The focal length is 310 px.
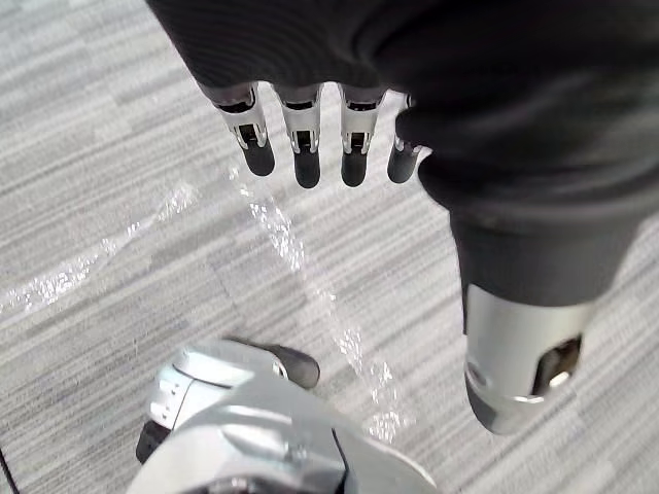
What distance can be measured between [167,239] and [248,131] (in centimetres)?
47.8

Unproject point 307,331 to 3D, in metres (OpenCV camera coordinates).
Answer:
(-0.054, 0.132, 0.546)

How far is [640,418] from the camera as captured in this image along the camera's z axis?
590mm

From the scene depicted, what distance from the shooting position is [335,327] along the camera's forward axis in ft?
1.813

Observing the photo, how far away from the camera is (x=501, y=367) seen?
0.085 meters

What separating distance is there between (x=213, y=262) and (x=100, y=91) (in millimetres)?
389

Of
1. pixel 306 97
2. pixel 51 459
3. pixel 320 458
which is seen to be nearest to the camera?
pixel 306 97

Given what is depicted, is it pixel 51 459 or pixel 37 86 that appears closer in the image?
pixel 51 459

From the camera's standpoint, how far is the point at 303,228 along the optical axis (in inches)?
22.71

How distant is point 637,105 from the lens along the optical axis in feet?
0.151

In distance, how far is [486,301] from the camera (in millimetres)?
76

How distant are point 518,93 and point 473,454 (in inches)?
25.64

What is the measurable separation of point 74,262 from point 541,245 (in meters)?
0.663

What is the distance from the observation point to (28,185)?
1.747ft

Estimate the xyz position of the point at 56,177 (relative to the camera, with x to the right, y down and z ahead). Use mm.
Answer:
(-490, -137, 540)

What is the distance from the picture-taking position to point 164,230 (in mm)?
547

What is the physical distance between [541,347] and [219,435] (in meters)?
0.180

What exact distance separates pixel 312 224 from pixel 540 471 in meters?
0.601

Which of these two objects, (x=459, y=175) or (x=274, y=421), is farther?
(x=274, y=421)

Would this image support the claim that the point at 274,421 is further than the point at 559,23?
Yes

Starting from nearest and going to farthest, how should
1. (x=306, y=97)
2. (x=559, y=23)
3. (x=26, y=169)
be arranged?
(x=559, y=23)
(x=306, y=97)
(x=26, y=169)

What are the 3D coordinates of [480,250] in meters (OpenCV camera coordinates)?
(0.032, -0.001, 0.070)

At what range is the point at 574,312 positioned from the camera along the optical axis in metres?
0.071
